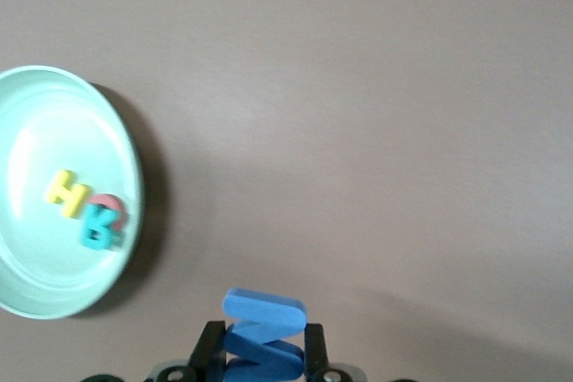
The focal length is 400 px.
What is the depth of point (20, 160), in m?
0.341
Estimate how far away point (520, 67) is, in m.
0.235
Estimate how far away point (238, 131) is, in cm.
28.7
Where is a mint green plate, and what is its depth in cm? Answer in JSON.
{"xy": [35, 120], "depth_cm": 33.4}
